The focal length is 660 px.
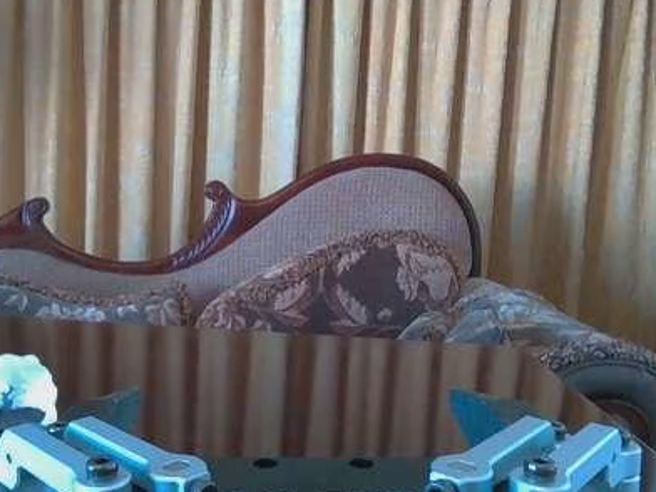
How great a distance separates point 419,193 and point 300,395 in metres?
1.442

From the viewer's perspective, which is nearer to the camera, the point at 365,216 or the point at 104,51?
the point at 365,216

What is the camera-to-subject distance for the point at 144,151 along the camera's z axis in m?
2.467

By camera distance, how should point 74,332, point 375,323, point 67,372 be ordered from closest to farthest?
1. point 67,372
2. point 74,332
3. point 375,323

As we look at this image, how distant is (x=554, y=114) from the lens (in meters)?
2.624

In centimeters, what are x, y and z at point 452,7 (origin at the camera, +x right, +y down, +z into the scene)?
(46.7, -90.3, 253.0)

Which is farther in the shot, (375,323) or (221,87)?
(221,87)

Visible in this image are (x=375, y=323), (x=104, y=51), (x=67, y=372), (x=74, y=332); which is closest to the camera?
(x=67, y=372)

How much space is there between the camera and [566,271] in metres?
2.630

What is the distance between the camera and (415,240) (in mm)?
1788

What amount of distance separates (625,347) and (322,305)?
768 millimetres

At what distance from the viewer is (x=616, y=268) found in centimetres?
266.8

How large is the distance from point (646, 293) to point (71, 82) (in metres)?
2.380

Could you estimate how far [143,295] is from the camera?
1.826 metres

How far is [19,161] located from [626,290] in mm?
2444

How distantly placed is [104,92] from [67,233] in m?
0.565

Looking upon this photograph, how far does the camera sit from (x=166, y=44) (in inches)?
96.46

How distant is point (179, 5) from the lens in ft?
7.995

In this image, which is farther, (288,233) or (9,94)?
(9,94)

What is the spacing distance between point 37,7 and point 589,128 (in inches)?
84.99

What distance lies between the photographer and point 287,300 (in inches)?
68.86

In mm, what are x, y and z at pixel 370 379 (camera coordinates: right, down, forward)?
(42, 135, 669)

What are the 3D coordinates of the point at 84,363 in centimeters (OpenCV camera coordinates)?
(-24.7, 12.0, 64.3)
